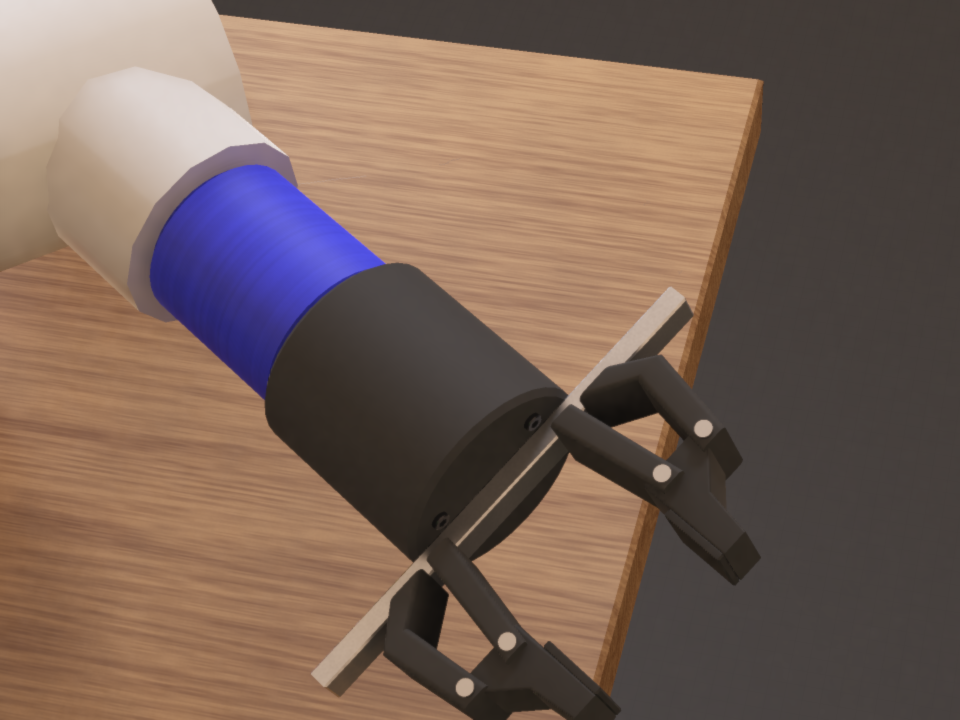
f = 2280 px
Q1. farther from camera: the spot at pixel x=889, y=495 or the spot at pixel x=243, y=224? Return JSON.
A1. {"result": "spot at pixel x=889, y=495"}

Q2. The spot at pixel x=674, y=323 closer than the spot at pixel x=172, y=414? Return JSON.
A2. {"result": true}

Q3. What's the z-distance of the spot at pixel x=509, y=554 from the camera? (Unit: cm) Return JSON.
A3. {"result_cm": 74.2}

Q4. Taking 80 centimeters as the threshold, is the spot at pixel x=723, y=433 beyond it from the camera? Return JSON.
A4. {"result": false}

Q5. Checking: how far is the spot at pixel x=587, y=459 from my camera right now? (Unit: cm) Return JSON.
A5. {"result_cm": 58.1}

